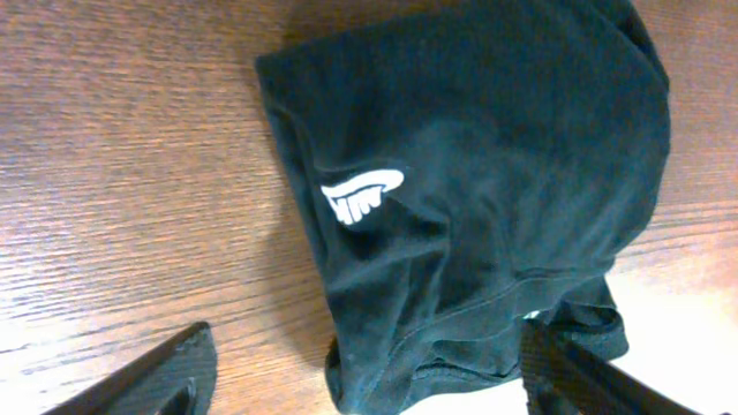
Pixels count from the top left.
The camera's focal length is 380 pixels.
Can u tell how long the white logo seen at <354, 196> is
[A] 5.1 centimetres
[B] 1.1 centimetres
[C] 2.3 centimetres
[C]
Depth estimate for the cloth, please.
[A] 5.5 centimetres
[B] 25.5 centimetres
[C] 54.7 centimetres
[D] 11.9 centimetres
[D]
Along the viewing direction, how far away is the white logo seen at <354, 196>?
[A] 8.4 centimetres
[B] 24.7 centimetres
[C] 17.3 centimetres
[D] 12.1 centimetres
[D]
